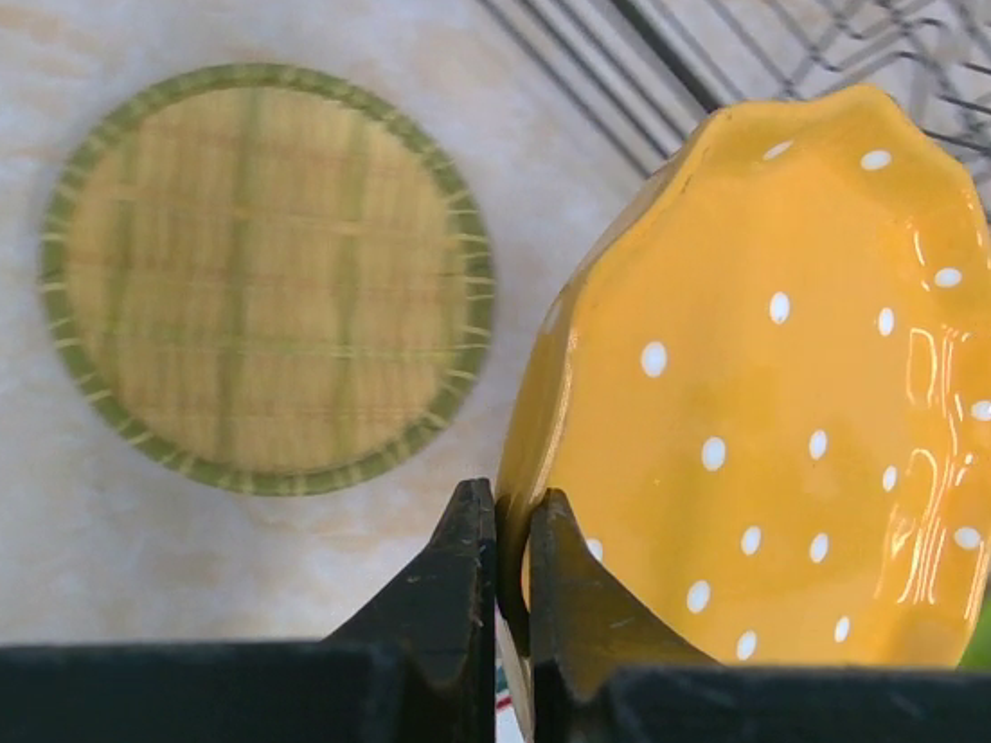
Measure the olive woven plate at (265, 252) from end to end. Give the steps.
True span ≈ 17.8 cm
Edges: (42, 279), (491, 279)
Apparent span = 491 − 42 = 449 px
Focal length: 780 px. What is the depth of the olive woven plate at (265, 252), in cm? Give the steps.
Depth = focal length × true span ÷ apparent span = 780 × 17.8 ÷ 449 = 30.9 cm
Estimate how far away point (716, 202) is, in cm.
17.1
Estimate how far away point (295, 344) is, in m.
0.329
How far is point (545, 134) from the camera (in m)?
0.393
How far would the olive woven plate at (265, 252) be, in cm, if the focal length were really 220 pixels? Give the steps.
Depth = focal length × true span ÷ apparent span = 220 × 17.8 ÷ 449 = 8.7 cm
